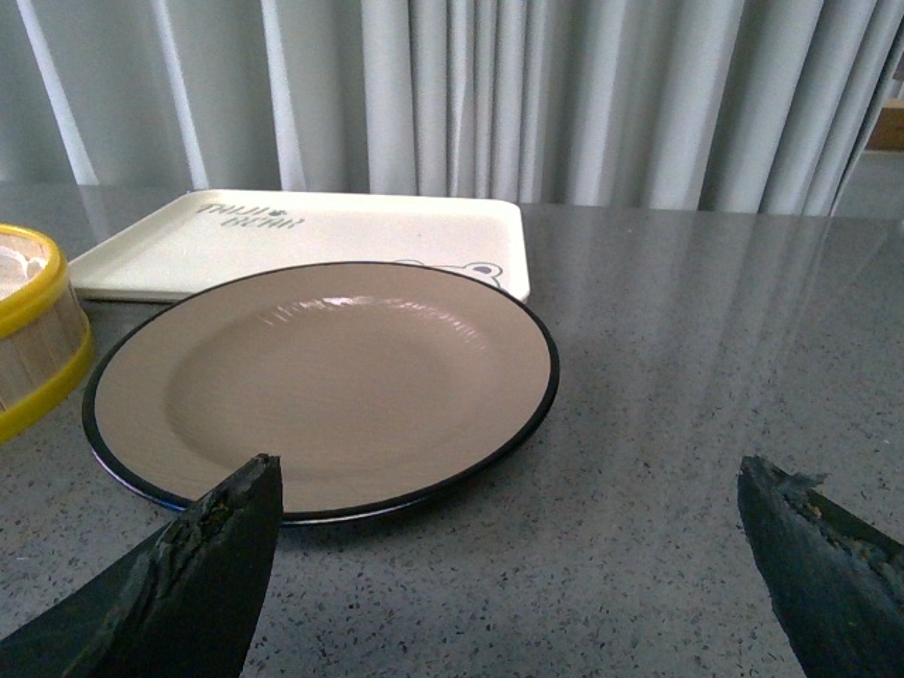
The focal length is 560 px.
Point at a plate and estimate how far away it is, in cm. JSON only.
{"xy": [325, 382], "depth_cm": 31.8}
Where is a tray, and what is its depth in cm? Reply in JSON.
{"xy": [305, 232], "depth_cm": 58.9}
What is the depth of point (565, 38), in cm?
61.2
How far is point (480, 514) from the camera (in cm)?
25.5
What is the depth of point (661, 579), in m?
0.226
